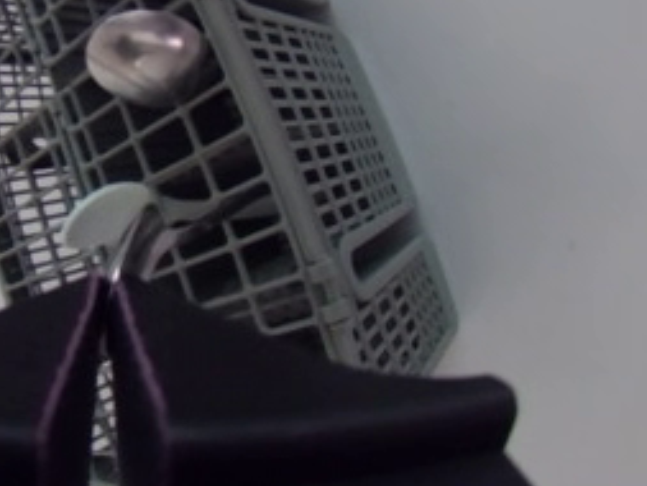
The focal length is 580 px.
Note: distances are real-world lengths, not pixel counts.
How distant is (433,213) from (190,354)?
8.38 inches

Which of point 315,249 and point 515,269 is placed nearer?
point 315,249

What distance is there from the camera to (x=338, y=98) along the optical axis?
22.7cm

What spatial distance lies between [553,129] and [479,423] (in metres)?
0.212

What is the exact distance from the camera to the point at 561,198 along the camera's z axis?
0.787 feet

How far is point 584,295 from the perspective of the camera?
0.243m

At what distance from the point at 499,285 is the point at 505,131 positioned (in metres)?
0.066

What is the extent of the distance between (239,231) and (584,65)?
0.534 ft

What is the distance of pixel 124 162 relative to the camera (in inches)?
7.12

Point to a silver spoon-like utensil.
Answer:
(108, 218)

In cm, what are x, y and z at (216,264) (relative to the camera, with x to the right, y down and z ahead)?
(-3.3, 0.7, 17.8)

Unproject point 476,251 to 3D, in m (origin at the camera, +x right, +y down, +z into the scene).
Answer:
(0.071, 0.006, 0.260)

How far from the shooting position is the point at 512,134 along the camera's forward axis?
0.243m

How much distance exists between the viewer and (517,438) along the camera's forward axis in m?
0.266

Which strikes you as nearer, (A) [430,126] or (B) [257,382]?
(B) [257,382]

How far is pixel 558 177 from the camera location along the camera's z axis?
23.9cm

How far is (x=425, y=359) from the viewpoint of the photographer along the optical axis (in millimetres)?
225

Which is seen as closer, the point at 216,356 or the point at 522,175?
the point at 216,356
